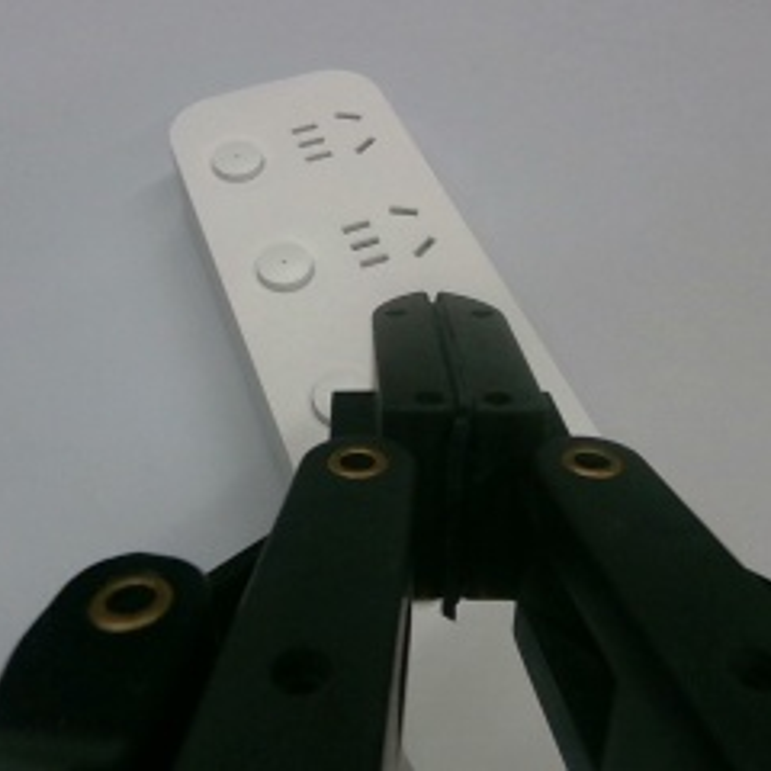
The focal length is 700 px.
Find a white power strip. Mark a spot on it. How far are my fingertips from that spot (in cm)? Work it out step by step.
Where the fingertips would meet: at (444, 398), depth ≈ 11.2 cm
White power strip: at (338, 232), depth ≈ 19.0 cm
Forward = object depth - fingertip depth = 19.0 - 11.2 = 7.8 cm
Right of the fingertips ≈ -2.2 cm
Down from the fingertips ≈ -4.4 cm
Total distance = sqrt(forward^2 + right^2 + down^2) = sqrt(7.8^2 + (-2.2)^2 + (-4.4)^2) = 9.2 cm
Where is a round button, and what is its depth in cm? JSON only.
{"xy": [239, 159], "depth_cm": 20.2}
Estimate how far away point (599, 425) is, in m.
0.195
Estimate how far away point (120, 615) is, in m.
0.060
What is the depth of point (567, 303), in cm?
21.6
